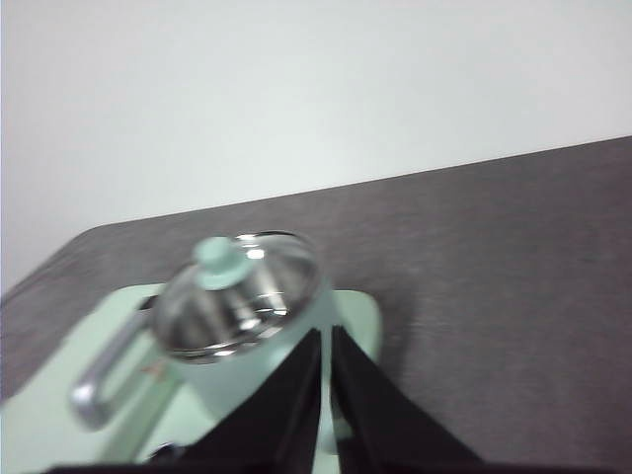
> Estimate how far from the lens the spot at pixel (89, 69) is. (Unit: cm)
85.5
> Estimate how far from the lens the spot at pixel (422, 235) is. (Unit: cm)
62.1
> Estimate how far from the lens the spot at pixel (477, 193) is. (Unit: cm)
66.9
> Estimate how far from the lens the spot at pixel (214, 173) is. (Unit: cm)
91.2
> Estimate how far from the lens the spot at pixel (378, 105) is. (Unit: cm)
74.4
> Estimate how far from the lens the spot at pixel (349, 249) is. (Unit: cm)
65.0
